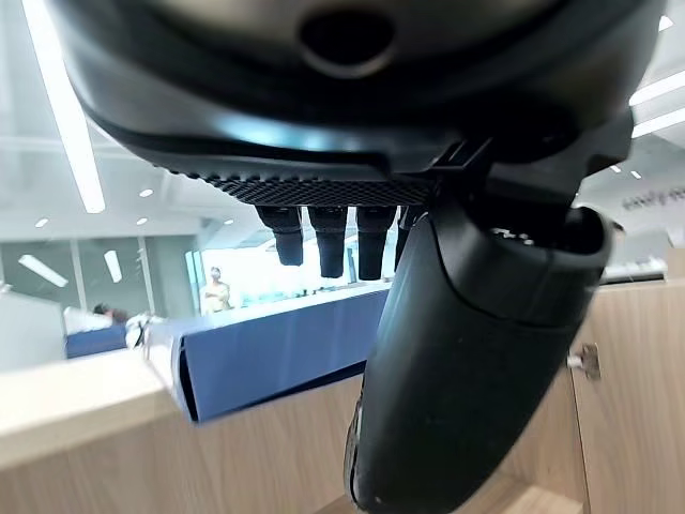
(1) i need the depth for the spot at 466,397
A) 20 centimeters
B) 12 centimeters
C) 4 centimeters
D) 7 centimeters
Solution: D
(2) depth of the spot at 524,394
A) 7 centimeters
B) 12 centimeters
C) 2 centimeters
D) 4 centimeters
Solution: A
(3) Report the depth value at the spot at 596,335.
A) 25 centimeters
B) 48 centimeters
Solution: B
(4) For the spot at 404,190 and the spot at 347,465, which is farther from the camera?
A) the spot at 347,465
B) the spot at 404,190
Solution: A
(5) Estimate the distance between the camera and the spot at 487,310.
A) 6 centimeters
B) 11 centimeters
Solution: A
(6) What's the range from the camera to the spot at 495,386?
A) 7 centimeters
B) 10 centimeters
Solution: A
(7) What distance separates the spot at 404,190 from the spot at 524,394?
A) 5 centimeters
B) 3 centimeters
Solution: A
